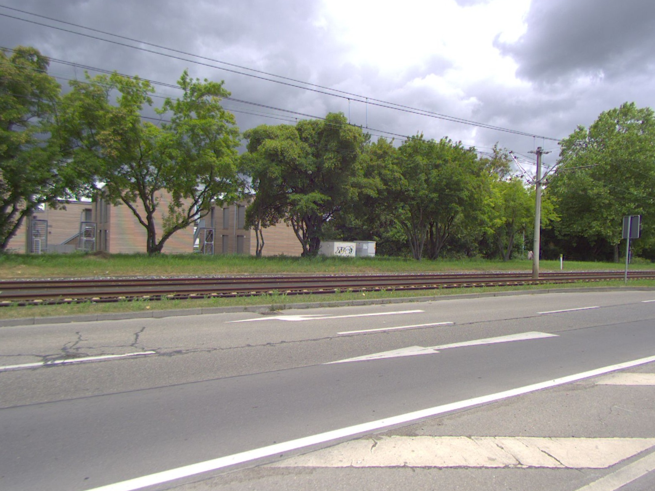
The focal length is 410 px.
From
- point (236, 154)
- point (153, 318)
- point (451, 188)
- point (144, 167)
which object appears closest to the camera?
point (153, 318)

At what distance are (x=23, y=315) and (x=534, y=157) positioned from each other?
25231mm

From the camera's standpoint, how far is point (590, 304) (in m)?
11.7

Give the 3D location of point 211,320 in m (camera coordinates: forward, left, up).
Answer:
(7.74, 2.19, -1.37)

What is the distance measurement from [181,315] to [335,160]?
14.4 m

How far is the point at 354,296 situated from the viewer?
1106 cm

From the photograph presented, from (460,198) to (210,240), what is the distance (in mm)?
29812

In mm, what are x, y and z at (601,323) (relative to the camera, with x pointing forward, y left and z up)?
(8790, -5732, -1571)

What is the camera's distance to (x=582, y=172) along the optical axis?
152 feet

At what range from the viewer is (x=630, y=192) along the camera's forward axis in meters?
45.2

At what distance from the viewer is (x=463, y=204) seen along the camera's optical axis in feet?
100

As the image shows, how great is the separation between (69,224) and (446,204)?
155 ft

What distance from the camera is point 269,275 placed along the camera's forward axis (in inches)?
714

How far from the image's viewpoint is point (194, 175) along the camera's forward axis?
21646mm

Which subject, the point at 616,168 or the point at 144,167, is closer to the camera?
the point at 144,167

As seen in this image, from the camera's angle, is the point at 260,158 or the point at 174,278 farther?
the point at 260,158

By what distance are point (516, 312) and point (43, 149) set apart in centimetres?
1814

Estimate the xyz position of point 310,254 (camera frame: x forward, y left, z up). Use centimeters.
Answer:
(2365, 98, -47)

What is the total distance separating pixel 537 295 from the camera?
13610 mm

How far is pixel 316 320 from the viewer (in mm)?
8266

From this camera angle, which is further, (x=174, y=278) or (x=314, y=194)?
(x=314, y=194)

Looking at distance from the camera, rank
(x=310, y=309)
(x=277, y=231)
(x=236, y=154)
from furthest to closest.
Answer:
(x=277, y=231), (x=236, y=154), (x=310, y=309)

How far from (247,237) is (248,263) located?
65.4 ft
